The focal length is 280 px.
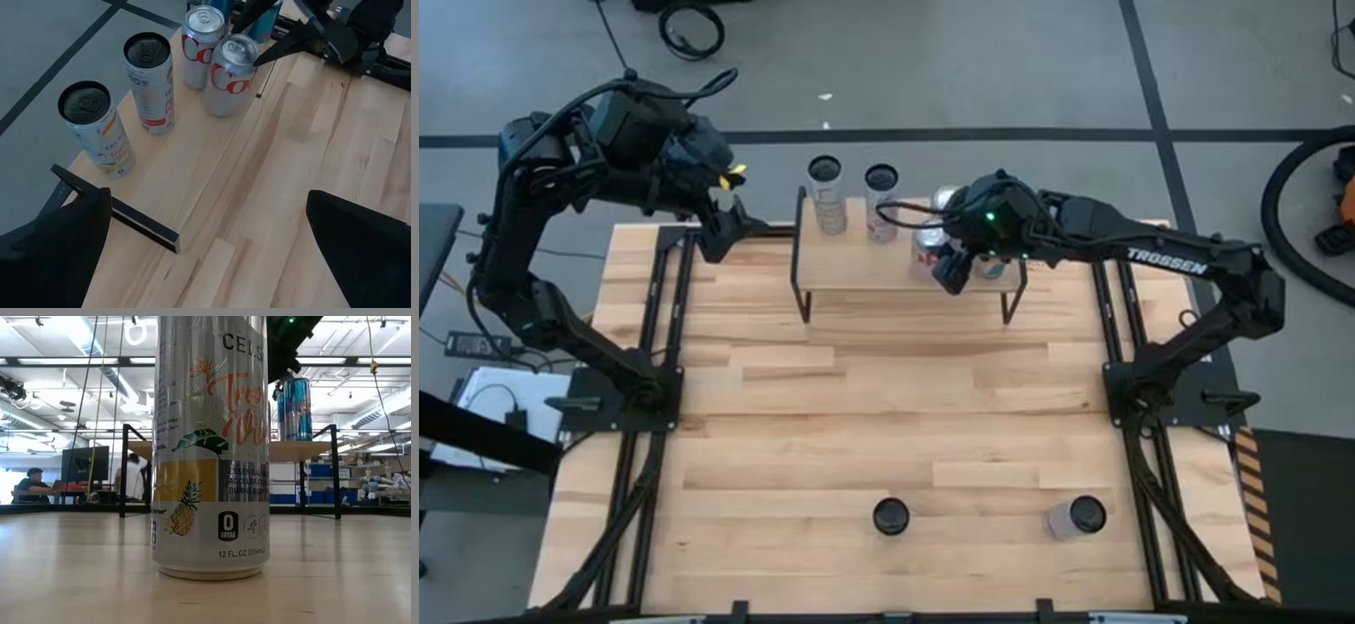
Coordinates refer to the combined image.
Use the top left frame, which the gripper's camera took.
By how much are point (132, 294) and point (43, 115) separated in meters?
1.429

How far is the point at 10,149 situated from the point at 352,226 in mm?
1760

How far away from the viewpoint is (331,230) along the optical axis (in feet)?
0.308

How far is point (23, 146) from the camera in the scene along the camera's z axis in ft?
4.801

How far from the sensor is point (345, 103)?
68.2 centimetres

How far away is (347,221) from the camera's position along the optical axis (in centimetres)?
8.6

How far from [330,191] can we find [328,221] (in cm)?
53.6

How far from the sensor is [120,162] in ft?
1.210

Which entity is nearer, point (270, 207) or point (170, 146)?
point (170, 146)

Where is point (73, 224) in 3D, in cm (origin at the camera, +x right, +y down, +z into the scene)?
(-3.6, 1.9, 7.4)

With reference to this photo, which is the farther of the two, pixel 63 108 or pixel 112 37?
pixel 112 37

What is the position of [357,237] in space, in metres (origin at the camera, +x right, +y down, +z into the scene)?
(0.044, 0.024, 0.082)

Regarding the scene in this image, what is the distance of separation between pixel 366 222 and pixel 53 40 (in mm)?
2159

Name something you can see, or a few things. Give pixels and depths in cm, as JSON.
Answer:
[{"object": "can", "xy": [232, 73], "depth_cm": 37.5}]

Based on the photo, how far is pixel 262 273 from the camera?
1.659 ft

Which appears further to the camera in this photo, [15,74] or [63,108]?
[15,74]

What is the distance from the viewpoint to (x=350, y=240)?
8.5 centimetres

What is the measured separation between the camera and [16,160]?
142.7cm
